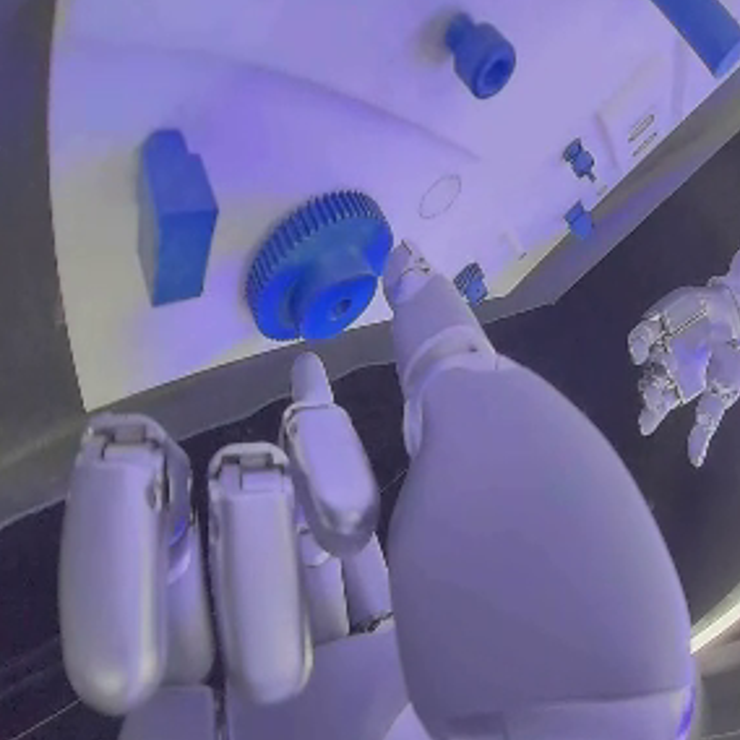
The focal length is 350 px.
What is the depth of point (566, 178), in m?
0.212
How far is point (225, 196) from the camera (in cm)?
8.0
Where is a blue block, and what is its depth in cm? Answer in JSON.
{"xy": [178, 212], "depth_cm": 5.0}
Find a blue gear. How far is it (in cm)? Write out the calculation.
Location: (316, 267)
Opposite edges: (259, 329), (379, 209)
Apparent size = √((379 − 259)² + (329 − 209)²) = 170 px
Real size ≈ 5.5 cm
Depth = focal length × real size ÷ apparent size = 350 × 5.5 ÷ 170 = 11.3 cm
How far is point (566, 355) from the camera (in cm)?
88.2
